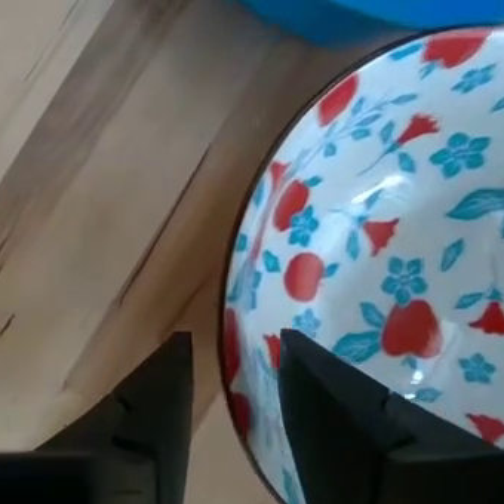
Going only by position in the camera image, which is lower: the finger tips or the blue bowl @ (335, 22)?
The finger tips
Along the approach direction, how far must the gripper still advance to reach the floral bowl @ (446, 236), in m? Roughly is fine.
0.05 metres
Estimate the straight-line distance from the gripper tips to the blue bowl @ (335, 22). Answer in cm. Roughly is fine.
9 centimetres
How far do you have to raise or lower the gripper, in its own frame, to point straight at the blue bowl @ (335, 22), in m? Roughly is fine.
0.07 metres up
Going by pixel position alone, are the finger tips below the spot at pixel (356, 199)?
Yes
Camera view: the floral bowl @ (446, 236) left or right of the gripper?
Right
